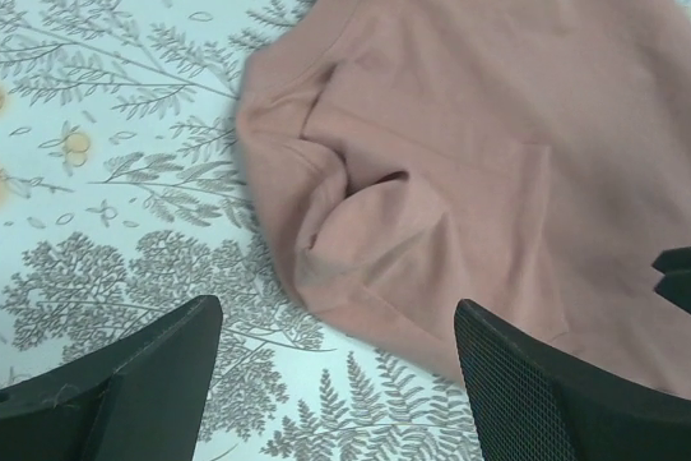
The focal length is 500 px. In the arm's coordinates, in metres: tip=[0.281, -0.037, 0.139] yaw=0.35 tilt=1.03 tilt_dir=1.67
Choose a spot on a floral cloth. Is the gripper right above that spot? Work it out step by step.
Floral cloth: at (97, 210)
Spot straight below the gripper: (247, 305)
Error right in the image ≈ -0.075 m
Error up in the image ≈ 0.045 m
Image right, in the arm's axes = (cos(yaw), sin(yaw)) = (cos(0.35), sin(0.35)) = (0.939, 0.343)
Image up, in the arm's axes = (-sin(yaw), cos(yaw)) = (-0.343, 0.939)
Move = error right × image right + error up × image up = -0.075 × (0.939, 0.343) + 0.045 × (-0.343, 0.939) = (-0.086, 0.017) m
Goal = tip + move = (0.281, -0.037) + (-0.086, 0.017) = (0.195, -0.020) m
Length of the move = √((-0.086)² + 0.017²) = 0.088 m
Lined up (within 0.02 m)? 0.088 ≥ 0.02, so no
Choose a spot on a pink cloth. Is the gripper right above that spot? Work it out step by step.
Pink cloth: at (494, 123)
Spot straight below the gripper: (247, 305)
Error right in the image ≈ 0.157 m
Error up in the image ≈ 0.119 m
Image right, in the arm's axes = (cos(yaw), sin(yaw)) = (cos(0.35), sin(0.35)) = (0.939, 0.343)
Image up, in the arm's axes = (-sin(yaw), cos(yaw)) = (-0.343, 0.939)
Move = error right × image right + error up × image up = 0.157 × (0.939, 0.343) + 0.119 × (-0.343, 0.939) = (0.107, 0.166) m
Goal = tip + move = (0.281, -0.037) + (0.107, 0.166) = (0.388, 0.129) m
Length of the move = √(0.107² + 0.166²) = 0.197 m
Lined up (within 0.02 m)? 0.197 ≥ 0.02, so no
